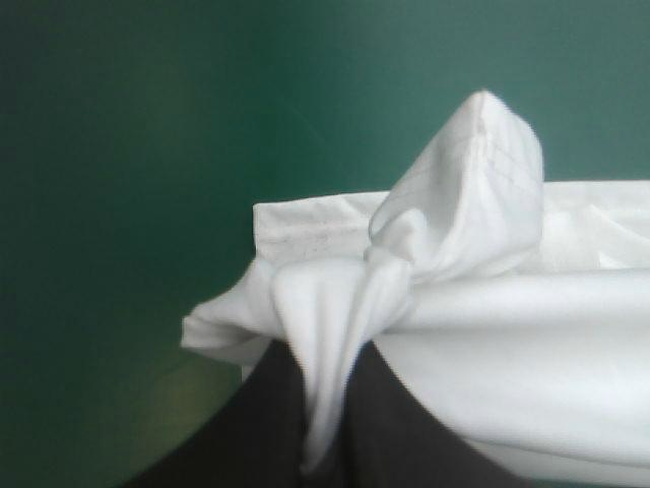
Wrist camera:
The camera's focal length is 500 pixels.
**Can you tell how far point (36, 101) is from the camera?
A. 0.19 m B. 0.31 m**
B

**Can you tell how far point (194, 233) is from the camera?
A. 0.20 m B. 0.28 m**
B

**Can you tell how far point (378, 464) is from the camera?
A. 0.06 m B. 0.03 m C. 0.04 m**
A

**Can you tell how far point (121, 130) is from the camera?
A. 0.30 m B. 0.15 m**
A

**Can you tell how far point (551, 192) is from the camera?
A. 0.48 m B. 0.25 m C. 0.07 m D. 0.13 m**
B

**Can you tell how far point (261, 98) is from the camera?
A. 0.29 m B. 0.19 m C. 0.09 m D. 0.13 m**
A

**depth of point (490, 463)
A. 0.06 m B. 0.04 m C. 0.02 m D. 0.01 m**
A

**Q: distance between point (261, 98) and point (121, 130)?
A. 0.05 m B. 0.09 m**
B

